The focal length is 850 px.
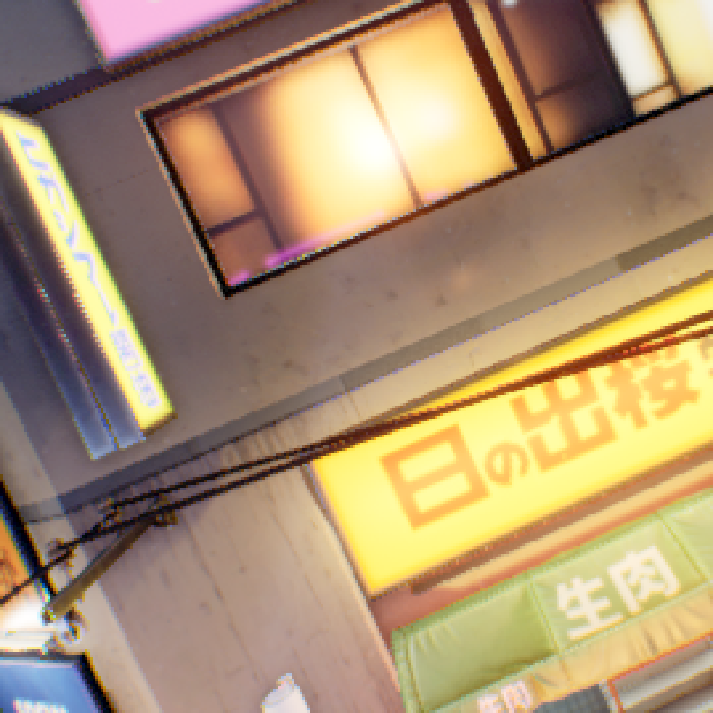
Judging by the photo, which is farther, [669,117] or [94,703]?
[94,703]

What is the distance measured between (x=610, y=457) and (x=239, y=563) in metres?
3.24

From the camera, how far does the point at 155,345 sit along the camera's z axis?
717 cm

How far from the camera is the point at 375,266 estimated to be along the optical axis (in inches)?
276

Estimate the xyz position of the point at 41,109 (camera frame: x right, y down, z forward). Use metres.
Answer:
(-2.40, -1.95, 7.03)

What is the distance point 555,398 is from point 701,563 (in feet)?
5.82

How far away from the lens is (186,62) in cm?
692

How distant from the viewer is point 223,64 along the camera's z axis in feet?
22.7

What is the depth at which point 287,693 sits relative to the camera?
277 inches

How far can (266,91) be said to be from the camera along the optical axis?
752cm

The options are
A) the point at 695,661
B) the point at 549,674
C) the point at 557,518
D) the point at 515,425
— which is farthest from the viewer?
the point at 695,661

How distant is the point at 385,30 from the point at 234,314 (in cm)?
279

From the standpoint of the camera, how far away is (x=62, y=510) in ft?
24.3

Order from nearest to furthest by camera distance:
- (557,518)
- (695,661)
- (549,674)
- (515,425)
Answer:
(549,674) → (515,425) → (557,518) → (695,661)

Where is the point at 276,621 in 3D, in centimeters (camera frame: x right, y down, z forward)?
(-59, 218, 735)

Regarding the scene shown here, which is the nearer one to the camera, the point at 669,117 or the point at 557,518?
the point at 669,117

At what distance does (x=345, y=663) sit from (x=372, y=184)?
412cm

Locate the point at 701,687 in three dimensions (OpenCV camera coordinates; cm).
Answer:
(440, 419, 1040)

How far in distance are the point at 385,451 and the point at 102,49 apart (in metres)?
3.89

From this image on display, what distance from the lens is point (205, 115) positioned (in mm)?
7572

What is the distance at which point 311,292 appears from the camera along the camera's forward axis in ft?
23.1

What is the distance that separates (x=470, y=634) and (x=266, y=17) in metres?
5.32
